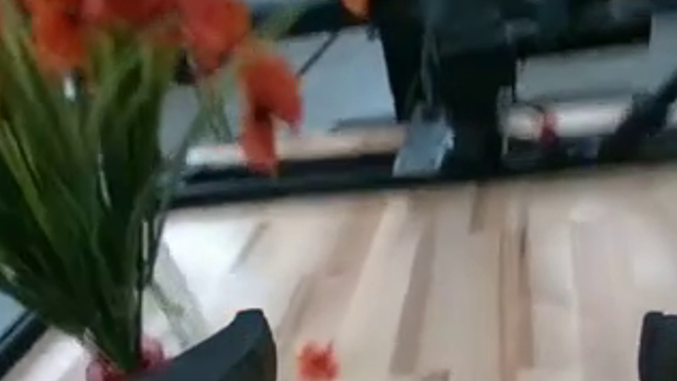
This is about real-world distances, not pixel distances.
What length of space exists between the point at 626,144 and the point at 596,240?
14.3cm

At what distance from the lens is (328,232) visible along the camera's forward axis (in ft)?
2.205

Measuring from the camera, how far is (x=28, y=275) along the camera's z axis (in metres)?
0.276

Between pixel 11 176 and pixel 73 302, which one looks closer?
pixel 11 176

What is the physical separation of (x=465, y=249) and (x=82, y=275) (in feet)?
1.232

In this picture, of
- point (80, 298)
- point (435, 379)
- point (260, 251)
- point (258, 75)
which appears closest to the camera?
point (258, 75)

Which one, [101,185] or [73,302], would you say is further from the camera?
[73,302]

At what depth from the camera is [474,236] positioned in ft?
1.990

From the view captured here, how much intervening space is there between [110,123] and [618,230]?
0.449 m

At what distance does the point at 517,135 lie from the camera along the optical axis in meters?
0.727

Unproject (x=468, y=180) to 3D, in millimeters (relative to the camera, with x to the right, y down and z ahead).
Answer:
(133, -9, 702)

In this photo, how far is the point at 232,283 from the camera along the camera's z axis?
623 millimetres

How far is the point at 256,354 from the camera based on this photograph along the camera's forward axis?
0.091 metres

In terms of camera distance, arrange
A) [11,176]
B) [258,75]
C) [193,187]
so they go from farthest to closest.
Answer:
[193,187], [11,176], [258,75]

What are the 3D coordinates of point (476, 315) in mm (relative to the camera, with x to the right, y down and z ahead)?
(103, 93, 505)

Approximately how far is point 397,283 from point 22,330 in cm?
31.8

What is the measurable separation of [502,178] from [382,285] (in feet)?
0.659

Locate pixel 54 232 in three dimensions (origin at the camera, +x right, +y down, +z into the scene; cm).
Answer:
(-10.6, 1.6, 26.9)

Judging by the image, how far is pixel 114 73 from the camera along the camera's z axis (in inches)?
9.55

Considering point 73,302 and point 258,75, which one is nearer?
point 258,75

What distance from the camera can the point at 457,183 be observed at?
0.706 m

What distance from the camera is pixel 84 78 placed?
0.243m

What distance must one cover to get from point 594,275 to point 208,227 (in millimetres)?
397
